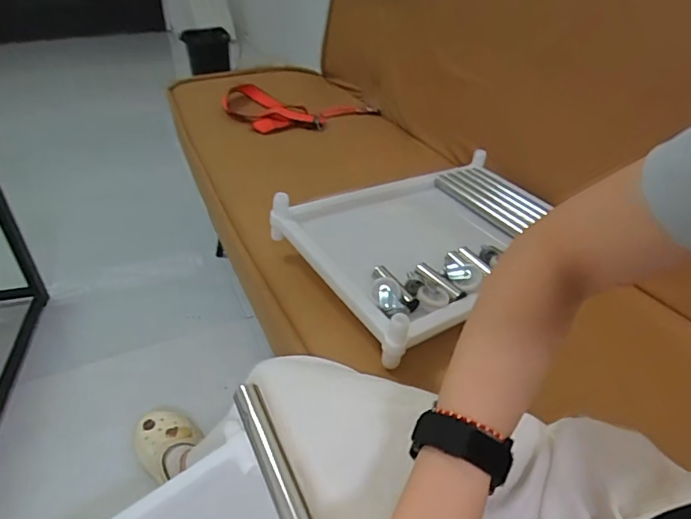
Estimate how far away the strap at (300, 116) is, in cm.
132.8
